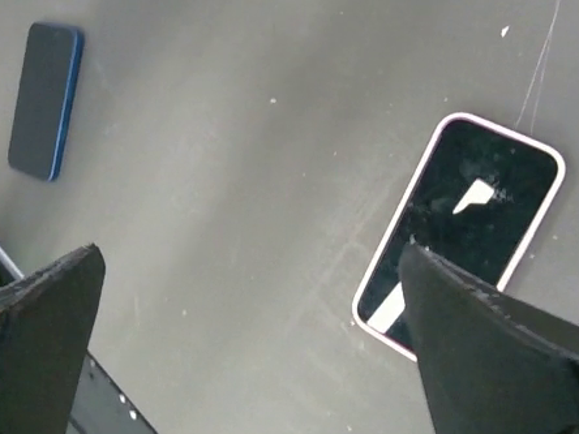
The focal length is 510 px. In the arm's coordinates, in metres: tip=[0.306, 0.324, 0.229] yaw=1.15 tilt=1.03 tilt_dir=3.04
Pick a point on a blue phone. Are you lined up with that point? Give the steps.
Blue phone: pixel (54, 44)
Spot straight below the gripper: (402, 239)
Error right in the picture ≈ -0.318 m
Error up in the picture ≈ 0.177 m
Picture right, in the arm's axes = (cos(yaw), sin(yaw)) = (cos(1.15), sin(1.15)) = (0.408, 0.913)
Picture up, in the arm's axes = (-sin(yaw), cos(yaw)) = (-0.913, 0.408)
Move = error right × picture right + error up × picture up = -0.318 × (0.408, 0.913) + 0.177 × (-0.913, 0.408) = (-0.291, -0.218) m
Goal = tip + move = (0.306, 0.324) + (-0.291, -0.218) = (0.015, 0.106) m
Length of the move = √((-0.291)² + (-0.218)²) = 0.364 m
Lined up (within 0.02 m)? 0.364 ≥ 0.02, so no
